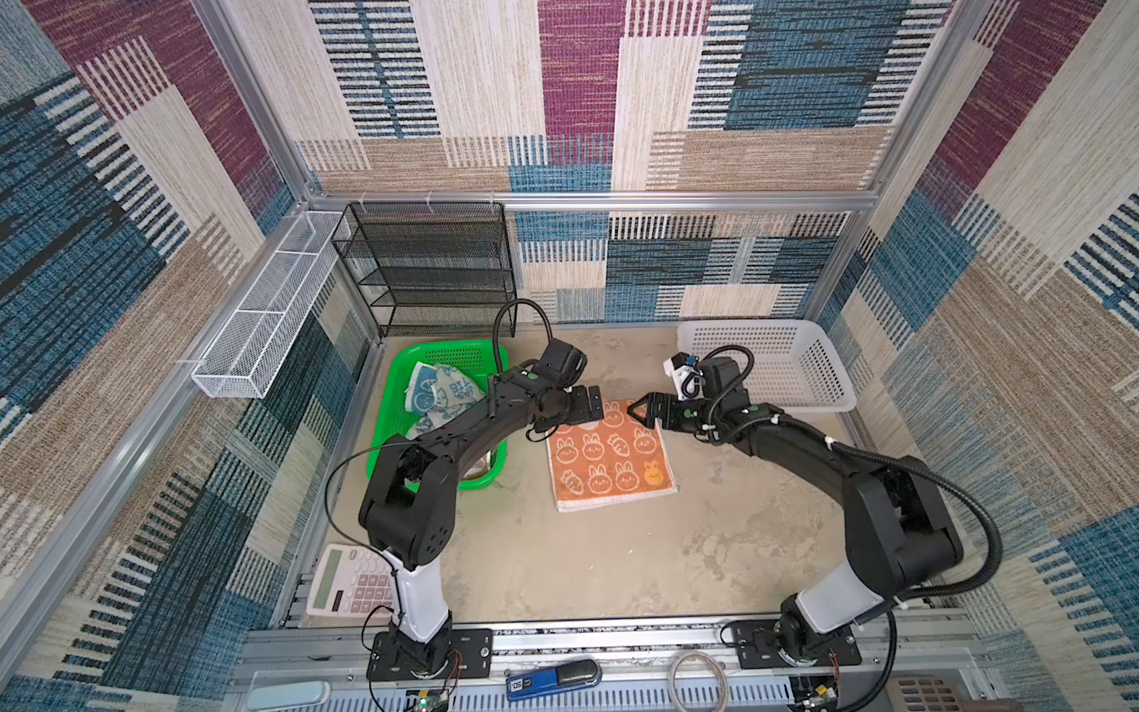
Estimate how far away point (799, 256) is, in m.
1.11
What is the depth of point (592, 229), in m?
1.05
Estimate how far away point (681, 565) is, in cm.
83.9
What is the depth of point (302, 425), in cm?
93.1
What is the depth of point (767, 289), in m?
1.19
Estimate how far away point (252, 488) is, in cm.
79.4
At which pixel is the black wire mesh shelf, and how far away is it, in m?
(417, 269), 1.114 m
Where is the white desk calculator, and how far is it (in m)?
(349, 581), 0.806 m
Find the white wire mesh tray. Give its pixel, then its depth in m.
(247, 358), 0.716 m
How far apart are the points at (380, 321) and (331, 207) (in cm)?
36.0
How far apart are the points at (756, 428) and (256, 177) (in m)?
0.96
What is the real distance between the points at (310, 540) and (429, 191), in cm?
76.4
